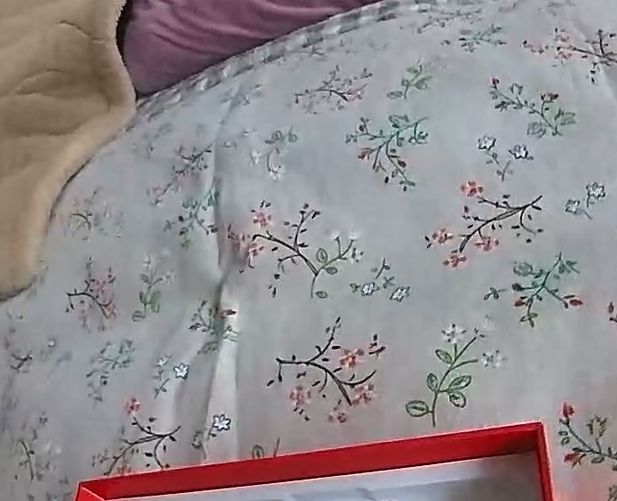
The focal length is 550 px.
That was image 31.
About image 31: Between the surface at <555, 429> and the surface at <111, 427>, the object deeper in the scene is the surface at <111, 427>.
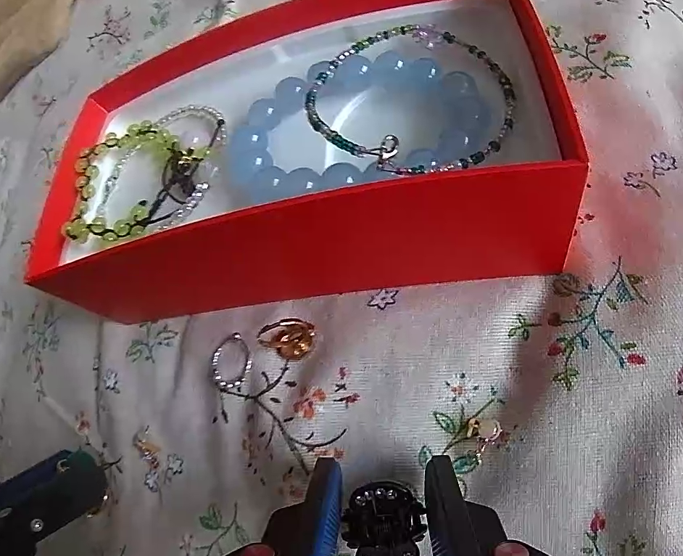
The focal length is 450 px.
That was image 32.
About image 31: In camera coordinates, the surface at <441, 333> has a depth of 9 inches.
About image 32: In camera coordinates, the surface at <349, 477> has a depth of 5 inches.
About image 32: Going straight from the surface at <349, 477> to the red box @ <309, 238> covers 3 inches.
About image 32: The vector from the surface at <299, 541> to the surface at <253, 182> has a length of 4 inches.
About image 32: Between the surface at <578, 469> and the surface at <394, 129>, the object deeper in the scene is the surface at <394, 129>.
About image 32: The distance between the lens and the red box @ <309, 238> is 5 inches.
